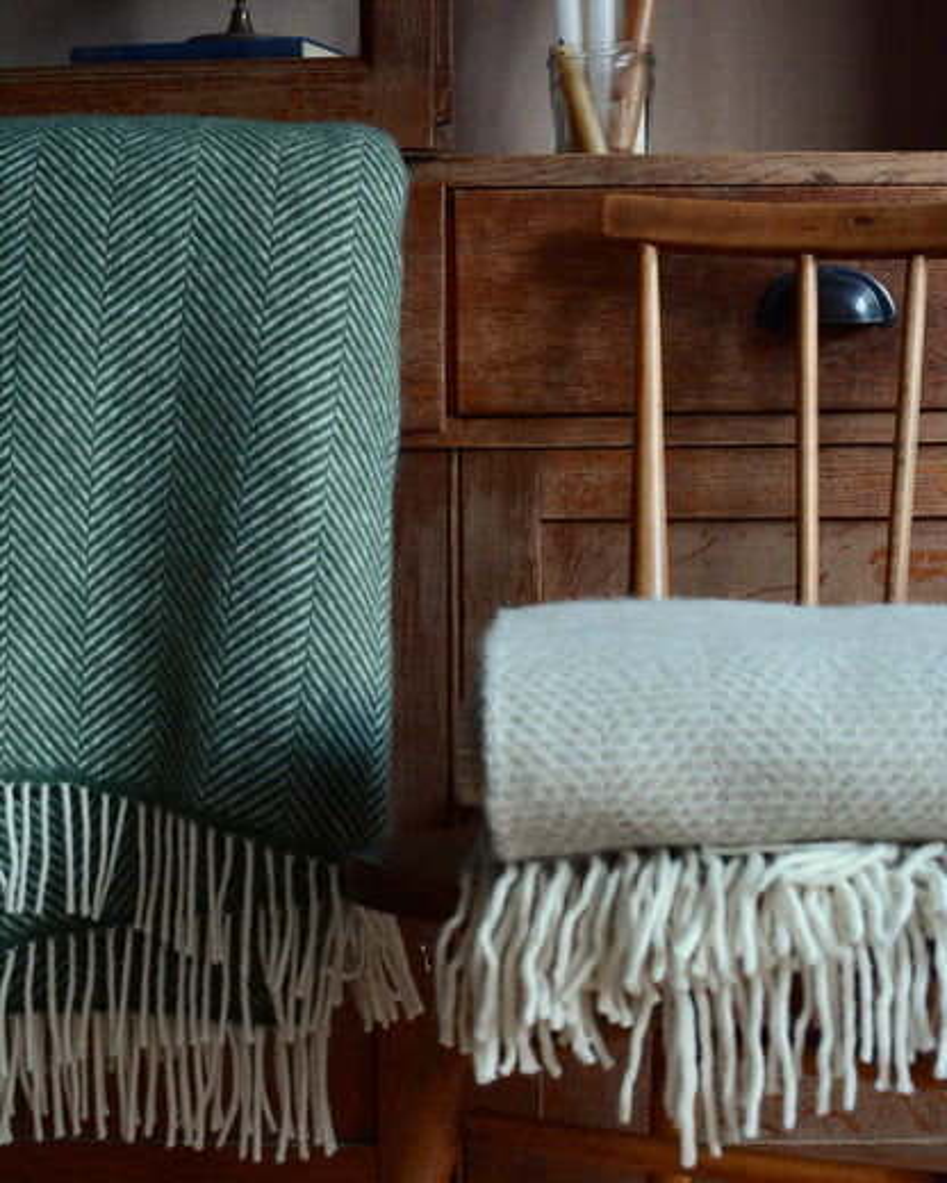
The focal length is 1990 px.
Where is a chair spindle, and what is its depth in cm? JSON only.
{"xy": [652, 440], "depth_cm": 139.7}
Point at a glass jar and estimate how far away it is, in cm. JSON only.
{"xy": [602, 96], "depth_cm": 152.9}
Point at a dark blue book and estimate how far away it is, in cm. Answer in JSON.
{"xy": [203, 51], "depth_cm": 152.0}
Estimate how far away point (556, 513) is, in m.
1.475
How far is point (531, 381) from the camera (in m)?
1.459
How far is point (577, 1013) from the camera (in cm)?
103.8
